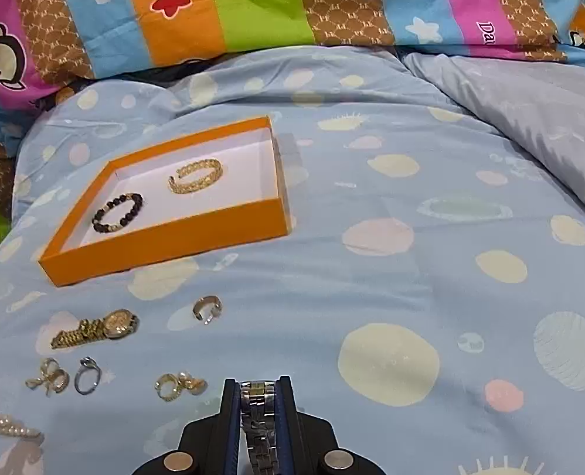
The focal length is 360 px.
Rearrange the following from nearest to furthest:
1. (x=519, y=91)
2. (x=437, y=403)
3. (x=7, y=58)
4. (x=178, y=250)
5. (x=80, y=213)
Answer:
(x=437, y=403) < (x=178, y=250) < (x=80, y=213) < (x=519, y=91) < (x=7, y=58)

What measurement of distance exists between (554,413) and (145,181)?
1.415 ft

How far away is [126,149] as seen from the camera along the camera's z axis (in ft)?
1.667

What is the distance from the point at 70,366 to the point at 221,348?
0.107m

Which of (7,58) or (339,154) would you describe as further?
(7,58)

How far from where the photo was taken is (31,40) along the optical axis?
1.656 ft

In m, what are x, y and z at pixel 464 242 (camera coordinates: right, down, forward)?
(0.114, -0.001, 0.222)

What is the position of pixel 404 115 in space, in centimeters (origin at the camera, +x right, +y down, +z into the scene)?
(13.8, -15.4, 41.8)

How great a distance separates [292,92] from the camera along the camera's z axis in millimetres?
480

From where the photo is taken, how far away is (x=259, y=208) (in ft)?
0.799

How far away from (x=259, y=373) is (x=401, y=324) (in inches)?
3.00

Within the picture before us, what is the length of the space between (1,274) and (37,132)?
43.2cm

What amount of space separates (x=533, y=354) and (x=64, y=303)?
31.4 centimetres

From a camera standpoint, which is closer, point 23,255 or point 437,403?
point 437,403

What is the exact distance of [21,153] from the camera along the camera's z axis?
1.939ft

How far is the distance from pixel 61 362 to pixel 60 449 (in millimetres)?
68

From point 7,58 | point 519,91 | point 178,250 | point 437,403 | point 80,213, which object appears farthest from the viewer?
point 7,58

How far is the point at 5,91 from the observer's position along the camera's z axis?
486 millimetres

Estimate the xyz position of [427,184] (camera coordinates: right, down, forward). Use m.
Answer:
(0.112, -0.047, 0.287)

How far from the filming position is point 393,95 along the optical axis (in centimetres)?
45.4

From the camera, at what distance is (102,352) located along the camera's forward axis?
197 mm

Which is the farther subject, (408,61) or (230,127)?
(408,61)

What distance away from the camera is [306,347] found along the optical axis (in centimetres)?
17.5
